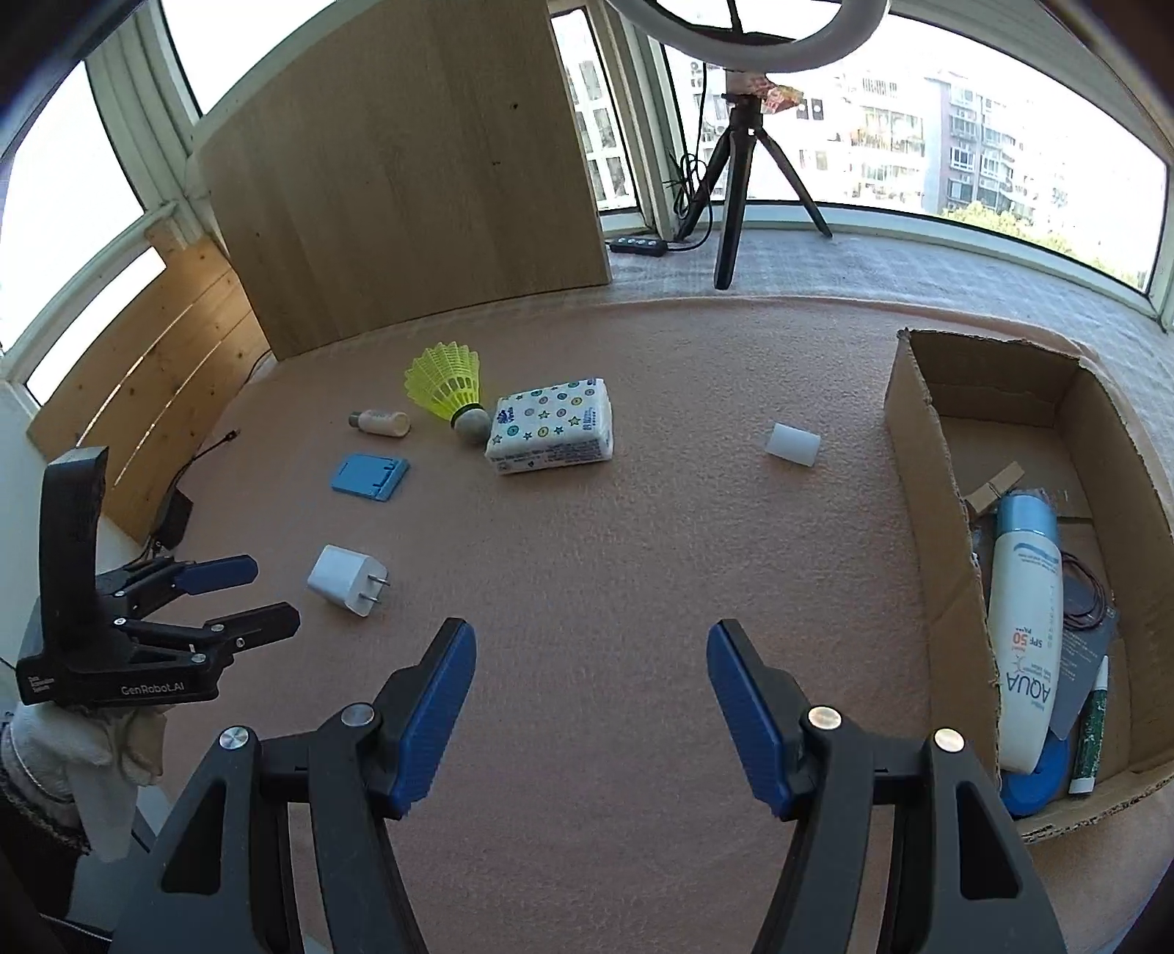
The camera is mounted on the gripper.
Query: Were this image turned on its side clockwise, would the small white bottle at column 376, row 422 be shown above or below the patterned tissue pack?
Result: above
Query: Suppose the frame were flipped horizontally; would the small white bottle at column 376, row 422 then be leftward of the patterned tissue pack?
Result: no
